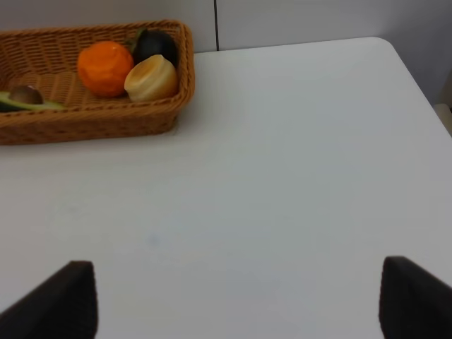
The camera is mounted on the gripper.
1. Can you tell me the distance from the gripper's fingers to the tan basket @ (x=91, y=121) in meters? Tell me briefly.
It's 0.418 meters.
